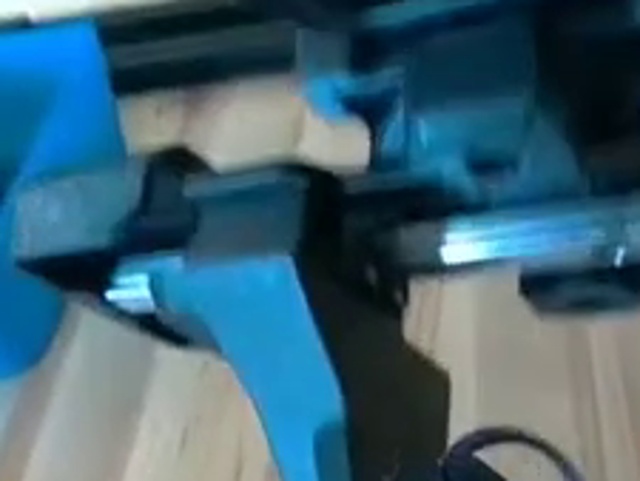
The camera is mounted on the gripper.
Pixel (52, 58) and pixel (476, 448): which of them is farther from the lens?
pixel (52, 58)
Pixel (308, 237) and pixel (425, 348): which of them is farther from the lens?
pixel (425, 348)
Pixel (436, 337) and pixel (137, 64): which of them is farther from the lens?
pixel (137, 64)
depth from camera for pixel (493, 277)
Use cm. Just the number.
38.3
